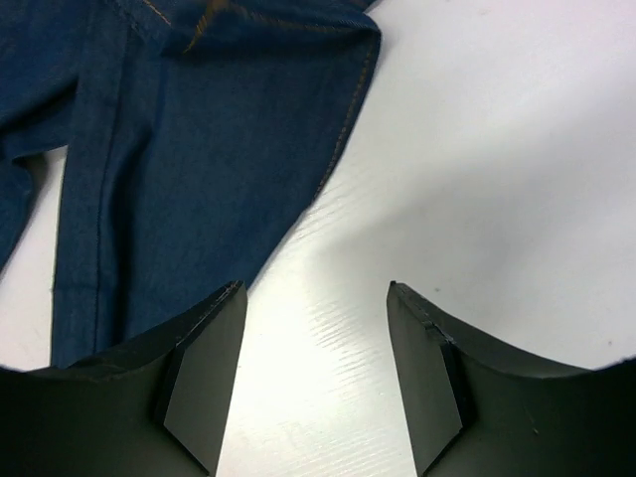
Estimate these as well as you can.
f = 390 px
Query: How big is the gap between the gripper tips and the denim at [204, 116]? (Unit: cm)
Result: 15.0 cm
